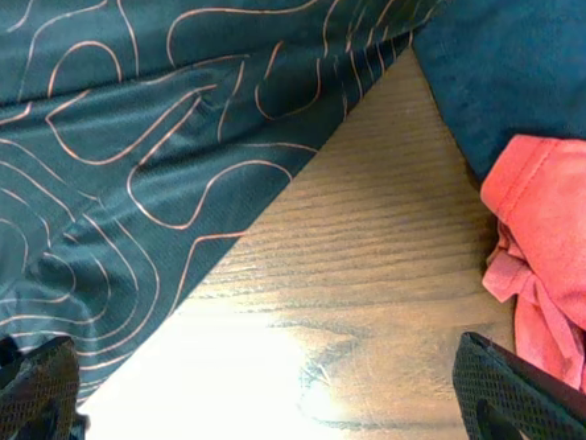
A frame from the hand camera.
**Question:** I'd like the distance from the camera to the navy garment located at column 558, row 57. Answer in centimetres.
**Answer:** 23.8 centimetres

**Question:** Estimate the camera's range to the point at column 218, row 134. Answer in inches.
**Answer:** 9.5 inches

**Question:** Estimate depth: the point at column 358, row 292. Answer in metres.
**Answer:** 0.244 metres

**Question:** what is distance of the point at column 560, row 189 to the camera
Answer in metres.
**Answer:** 0.213 metres

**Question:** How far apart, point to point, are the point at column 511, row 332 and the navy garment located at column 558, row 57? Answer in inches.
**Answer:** 6.0 inches

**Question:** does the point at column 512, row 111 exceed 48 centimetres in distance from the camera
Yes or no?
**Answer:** No

